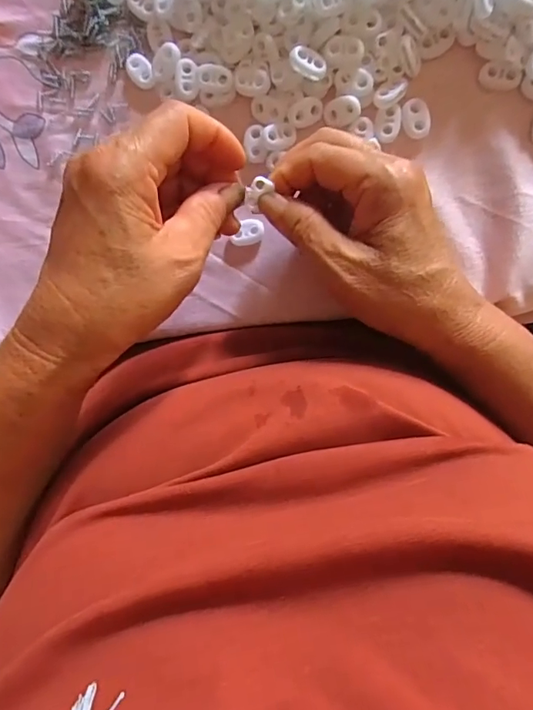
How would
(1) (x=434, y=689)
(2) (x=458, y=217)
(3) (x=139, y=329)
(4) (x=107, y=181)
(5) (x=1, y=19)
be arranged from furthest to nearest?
(5) (x=1, y=19), (2) (x=458, y=217), (3) (x=139, y=329), (4) (x=107, y=181), (1) (x=434, y=689)

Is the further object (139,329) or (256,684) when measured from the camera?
(139,329)

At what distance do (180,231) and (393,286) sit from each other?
105 mm

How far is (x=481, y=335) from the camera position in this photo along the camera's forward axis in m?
0.24

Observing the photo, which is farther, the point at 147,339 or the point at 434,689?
the point at 147,339

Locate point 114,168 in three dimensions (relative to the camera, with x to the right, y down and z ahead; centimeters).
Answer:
(-6.2, -7.7, 19.8)

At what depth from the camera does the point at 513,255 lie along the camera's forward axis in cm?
28.1

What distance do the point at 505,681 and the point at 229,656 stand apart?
0.08 meters

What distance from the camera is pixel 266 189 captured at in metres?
0.26

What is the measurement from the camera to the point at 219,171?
0.824ft

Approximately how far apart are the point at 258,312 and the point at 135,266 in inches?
4.48

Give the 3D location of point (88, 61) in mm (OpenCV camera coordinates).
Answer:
(-114, -188, 310)

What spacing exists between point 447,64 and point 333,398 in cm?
21.3

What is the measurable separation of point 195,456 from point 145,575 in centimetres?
5.7

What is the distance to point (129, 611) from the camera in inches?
6.57

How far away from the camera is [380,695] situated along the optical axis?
0.14 metres

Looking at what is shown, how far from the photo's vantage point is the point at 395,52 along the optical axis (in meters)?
0.27

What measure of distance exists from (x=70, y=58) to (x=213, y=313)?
7.42 inches

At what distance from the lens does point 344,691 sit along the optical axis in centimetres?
14.5

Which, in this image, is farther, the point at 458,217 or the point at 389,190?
the point at 458,217

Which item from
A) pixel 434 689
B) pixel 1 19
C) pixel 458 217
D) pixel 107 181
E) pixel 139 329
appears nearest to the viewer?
pixel 434 689

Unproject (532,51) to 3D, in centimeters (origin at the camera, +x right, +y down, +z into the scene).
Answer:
(14.6, -16.7, 26.5)

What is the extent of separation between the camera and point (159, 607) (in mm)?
167
